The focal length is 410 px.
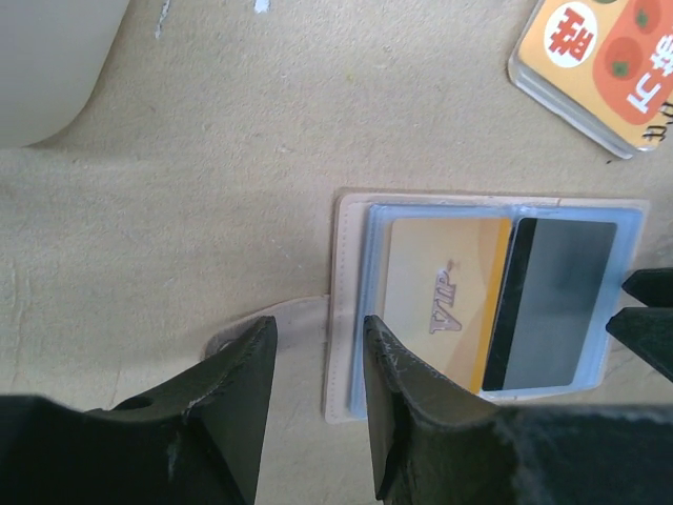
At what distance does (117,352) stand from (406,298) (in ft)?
0.373

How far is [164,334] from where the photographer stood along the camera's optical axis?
0.500 ft

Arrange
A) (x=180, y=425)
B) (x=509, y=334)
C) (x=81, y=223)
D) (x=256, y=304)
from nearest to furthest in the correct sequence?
(x=180, y=425)
(x=81, y=223)
(x=256, y=304)
(x=509, y=334)

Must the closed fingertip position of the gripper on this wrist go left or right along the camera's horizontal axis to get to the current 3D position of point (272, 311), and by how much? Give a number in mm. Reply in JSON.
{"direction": "left", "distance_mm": 19}

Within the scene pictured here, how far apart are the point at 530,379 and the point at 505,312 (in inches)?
1.70

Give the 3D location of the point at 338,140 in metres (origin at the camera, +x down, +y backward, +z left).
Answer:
(-0.042, -0.149, 0.001)

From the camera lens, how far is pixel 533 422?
0.033 meters

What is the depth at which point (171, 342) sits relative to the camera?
154 mm

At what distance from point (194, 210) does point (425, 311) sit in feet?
0.331

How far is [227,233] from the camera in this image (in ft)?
0.485

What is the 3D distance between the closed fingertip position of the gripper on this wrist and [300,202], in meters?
0.045

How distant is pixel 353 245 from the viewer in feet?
0.535

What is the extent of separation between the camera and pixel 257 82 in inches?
5.35

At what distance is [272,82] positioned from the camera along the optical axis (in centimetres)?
13.7

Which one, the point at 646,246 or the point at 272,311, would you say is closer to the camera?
the point at 272,311

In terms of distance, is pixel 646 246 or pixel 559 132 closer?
pixel 559 132

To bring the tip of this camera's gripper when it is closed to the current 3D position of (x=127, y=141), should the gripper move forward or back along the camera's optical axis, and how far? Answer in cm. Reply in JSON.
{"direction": "back", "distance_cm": 1.8}

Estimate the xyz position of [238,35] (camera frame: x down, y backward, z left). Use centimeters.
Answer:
(-7.1, -13.0, 3.3)

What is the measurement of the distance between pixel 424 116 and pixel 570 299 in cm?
11.4

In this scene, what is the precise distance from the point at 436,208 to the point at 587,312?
10.0 centimetres

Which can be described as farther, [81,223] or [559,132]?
[559,132]

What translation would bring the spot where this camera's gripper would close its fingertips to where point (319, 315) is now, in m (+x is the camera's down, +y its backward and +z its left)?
(-0.001, -0.020, 0.001)

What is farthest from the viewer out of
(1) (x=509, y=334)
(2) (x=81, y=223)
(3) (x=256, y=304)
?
(1) (x=509, y=334)

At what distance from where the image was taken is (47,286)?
5.37 inches

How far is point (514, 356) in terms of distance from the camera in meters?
0.195

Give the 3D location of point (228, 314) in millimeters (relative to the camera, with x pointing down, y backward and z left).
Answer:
(22, -157, 43)
